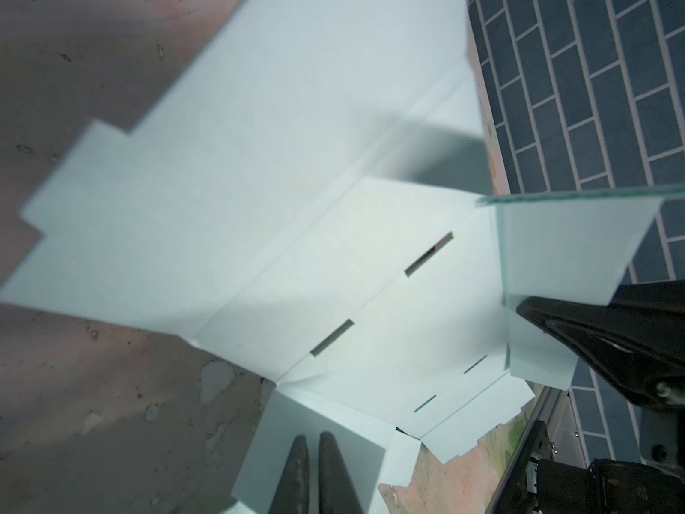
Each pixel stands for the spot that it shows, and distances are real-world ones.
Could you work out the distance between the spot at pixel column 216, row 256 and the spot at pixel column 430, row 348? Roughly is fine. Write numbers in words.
Twelve centimetres.
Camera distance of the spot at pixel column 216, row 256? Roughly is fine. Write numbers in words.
Seven centimetres.
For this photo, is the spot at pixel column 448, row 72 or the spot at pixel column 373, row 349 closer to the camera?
The spot at pixel column 448, row 72.
